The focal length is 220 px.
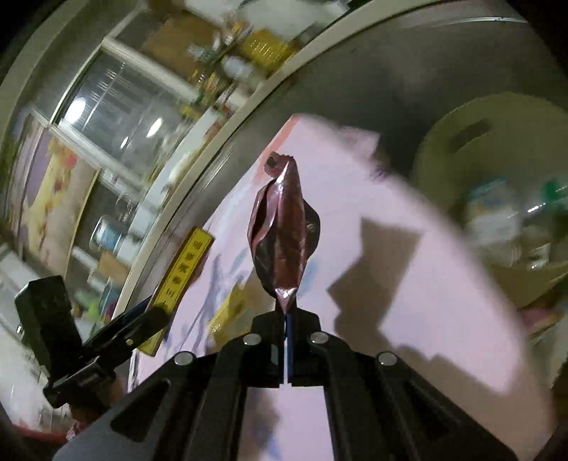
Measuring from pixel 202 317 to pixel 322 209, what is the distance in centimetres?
22.6

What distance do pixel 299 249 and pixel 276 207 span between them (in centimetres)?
2.2

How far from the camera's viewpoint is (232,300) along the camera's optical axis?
244mm

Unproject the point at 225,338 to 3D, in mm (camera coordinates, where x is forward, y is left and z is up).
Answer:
(215, 66, -106)

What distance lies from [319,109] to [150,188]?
1033 millimetres

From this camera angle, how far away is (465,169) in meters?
0.140

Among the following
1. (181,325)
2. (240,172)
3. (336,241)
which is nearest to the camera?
(336,241)

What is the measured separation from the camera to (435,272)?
0.302ft

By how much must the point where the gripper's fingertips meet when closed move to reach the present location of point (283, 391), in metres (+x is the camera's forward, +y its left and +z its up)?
(0.003, 0.003, -0.075)

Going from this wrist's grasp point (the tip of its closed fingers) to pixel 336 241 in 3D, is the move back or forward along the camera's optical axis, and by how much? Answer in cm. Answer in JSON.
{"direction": "forward", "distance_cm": 3.4}

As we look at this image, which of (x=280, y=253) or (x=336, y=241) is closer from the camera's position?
(x=280, y=253)

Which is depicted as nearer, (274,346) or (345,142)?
(274,346)

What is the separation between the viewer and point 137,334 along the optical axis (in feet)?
0.413

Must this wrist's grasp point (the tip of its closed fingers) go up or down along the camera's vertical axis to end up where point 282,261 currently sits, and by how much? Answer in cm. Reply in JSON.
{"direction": "up", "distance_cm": 2.7}

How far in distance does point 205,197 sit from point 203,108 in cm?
70.6

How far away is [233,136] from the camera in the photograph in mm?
693

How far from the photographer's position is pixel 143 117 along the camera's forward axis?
1.022m

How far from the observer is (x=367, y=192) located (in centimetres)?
15.5

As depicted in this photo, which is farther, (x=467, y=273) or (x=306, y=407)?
(x=306, y=407)

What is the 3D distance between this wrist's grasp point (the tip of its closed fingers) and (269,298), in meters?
0.068

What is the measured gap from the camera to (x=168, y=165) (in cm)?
108.0

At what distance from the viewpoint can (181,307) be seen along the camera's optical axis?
388mm

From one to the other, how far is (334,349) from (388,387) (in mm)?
26

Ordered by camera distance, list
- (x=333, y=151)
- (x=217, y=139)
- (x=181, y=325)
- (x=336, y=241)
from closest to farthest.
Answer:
(x=336, y=241), (x=333, y=151), (x=181, y=325), (x=217, y=139)

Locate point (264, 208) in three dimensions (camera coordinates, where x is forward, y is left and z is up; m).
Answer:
(0.102, 0.010, 0.016)

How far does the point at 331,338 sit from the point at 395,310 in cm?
4.7

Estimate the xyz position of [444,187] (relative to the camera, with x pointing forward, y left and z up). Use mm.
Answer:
(133, -125, 43)
